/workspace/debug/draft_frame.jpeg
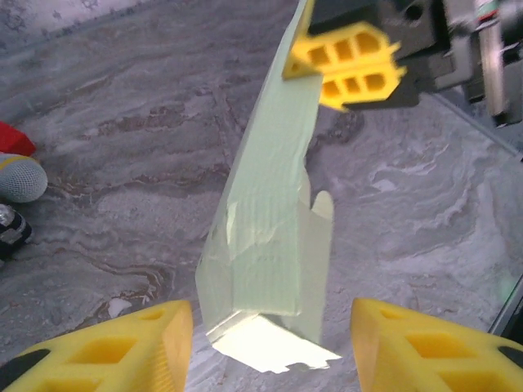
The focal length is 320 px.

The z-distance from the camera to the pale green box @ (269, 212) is 12.4 centimeters.
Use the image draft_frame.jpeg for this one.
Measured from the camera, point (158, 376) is 6.8 centimeters away.
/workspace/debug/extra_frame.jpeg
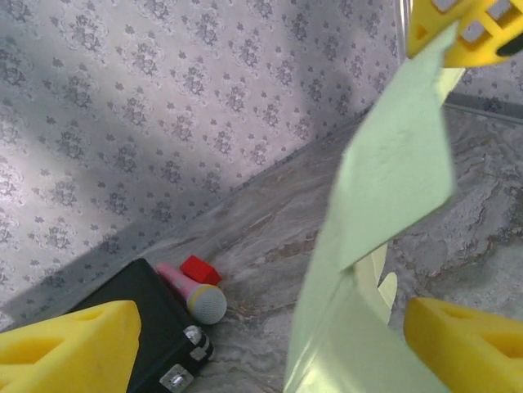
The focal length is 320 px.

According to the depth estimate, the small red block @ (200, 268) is 49.1 centimeters from the camera.
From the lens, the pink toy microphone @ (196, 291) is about 43.4 centimeters away.
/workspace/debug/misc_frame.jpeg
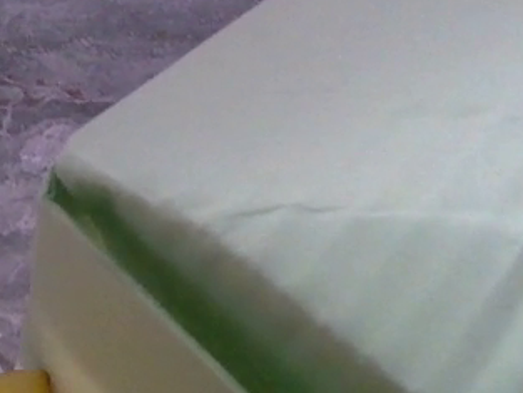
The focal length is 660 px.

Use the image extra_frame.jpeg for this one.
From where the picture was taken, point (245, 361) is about 38.8 centimeters away.
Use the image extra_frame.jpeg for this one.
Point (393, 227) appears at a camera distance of 6.6 centimeters.
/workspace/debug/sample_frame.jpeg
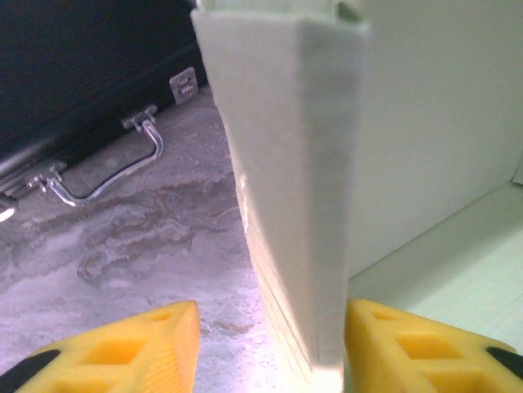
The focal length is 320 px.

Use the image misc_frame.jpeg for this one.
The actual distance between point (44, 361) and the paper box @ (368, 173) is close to 5.3 centimeters.
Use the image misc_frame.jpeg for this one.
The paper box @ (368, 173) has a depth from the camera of 6.1 centimeters.
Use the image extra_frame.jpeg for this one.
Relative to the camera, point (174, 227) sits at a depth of 67.1 centimeters.
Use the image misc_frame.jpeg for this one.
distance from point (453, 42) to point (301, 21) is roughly 1.6 centimeters
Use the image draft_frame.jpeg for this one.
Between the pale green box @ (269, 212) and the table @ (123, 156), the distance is 34.7 centimeters.
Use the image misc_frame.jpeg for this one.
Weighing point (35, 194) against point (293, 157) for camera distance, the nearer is point (293, 157).
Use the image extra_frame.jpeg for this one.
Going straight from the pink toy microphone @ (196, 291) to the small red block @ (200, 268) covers 6.0 centimeters.
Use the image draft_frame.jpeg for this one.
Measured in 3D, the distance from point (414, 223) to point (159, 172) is 34.1 centimeters.
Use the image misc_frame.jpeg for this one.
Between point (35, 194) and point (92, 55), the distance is 7.1 centimeters.
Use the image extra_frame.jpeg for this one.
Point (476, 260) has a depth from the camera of 38.7 centimeters.
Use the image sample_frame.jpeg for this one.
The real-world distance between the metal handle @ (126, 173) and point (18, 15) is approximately 15.8 centimeters.
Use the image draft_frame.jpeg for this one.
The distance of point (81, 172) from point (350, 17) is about 37.4 centimeters.
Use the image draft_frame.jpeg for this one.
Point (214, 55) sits 53.3 centimeters from the camera.
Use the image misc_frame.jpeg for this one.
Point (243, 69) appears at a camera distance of 6.8 centimeters.
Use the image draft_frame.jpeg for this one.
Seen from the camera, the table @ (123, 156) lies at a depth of 41.2 centimeters.
